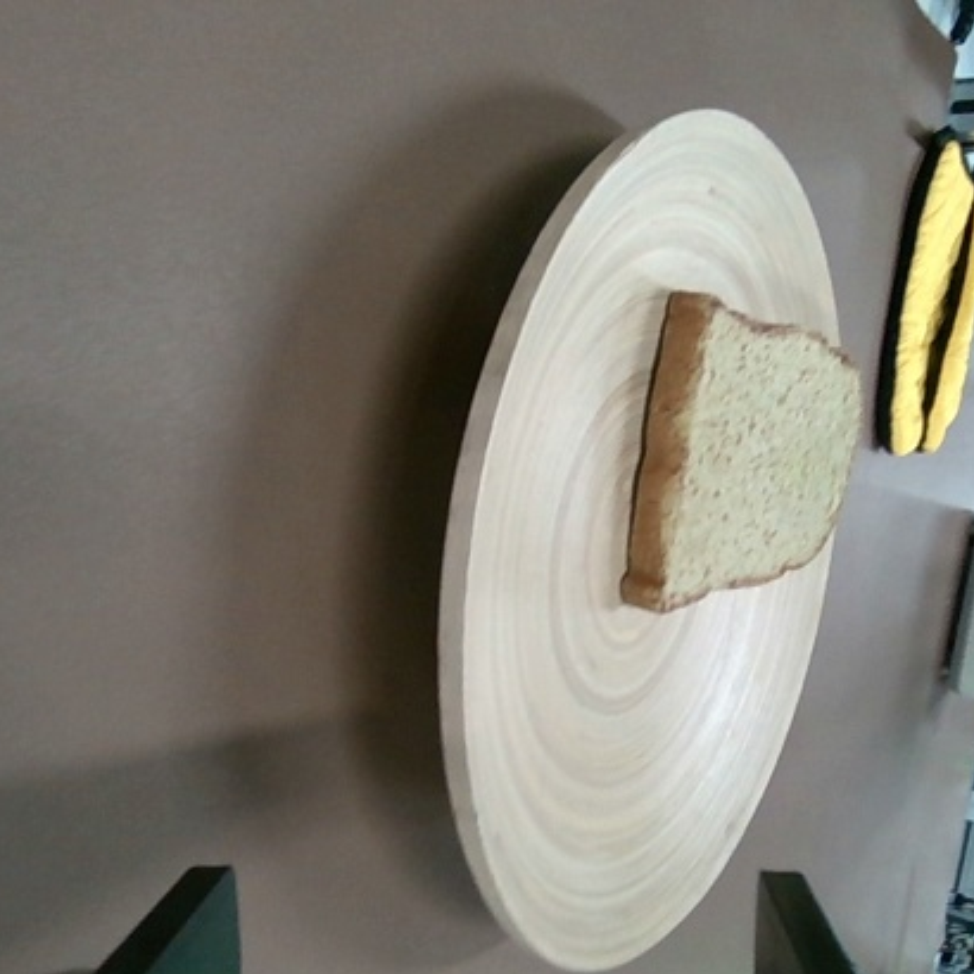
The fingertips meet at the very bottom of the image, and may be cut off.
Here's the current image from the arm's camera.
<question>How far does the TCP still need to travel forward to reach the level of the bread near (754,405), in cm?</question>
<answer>21.6 cm or so.</answer>
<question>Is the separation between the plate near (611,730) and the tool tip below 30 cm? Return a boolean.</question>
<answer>true</answer>
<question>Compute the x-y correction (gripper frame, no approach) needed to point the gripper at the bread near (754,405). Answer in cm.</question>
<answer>It's 9.0 cm right and 11.4 cm up.</answer>
